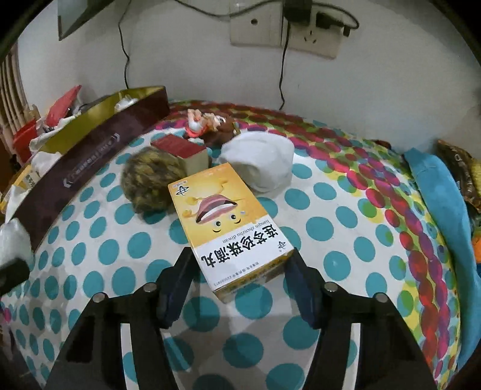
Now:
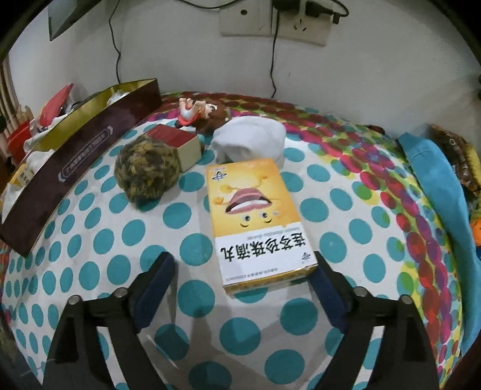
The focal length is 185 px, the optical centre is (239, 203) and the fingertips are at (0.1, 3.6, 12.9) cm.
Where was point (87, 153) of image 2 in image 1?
[93, 160]
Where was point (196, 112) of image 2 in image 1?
[204, 125]
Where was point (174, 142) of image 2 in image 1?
[181, 153]
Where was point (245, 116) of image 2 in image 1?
[253, 132]
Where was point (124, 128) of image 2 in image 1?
[131, 135]
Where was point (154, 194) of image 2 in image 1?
[159, 205]
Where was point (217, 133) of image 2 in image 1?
[225, 149]
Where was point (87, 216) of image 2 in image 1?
[92, 225]
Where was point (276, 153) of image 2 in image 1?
[284, 170]
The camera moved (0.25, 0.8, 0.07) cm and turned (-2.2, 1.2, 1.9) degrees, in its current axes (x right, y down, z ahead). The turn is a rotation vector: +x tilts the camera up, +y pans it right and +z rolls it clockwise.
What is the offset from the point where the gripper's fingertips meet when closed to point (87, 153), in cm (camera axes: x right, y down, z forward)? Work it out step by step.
In image 1: (93, 160)
Lens distortion: too large to triangulate
Depth ≈ 17.2 cm
Right of the camera ≈ -19.8 cm
Down from the camera ≈ -6.5 cm
From the fingertips = (right, down, depth) − fingertips = (-19.8, -6.5, 17.2) − (0.1, 3.6, 12.9) = (-19.9, -10.1, 4.3) cm
Would the fingertips close on that exact spot? no
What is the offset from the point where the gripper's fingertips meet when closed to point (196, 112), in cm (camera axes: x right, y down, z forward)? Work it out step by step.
In image 1: (204, 125)
Lens distortion: too large to triangulate
Depth ≈ 16.8 cm
Right of the camera ≈ -4.4 cm
Down from the camera ≈ -9.3 cm
From the fingertips = (right, down, depth) − fingertips = (-4.4, -9.3, 16.8) − (0.1, 3.6, 12.9) = (-4.5, -12.9, 3.9) cm
Would the fingertips close on that exact spot? no
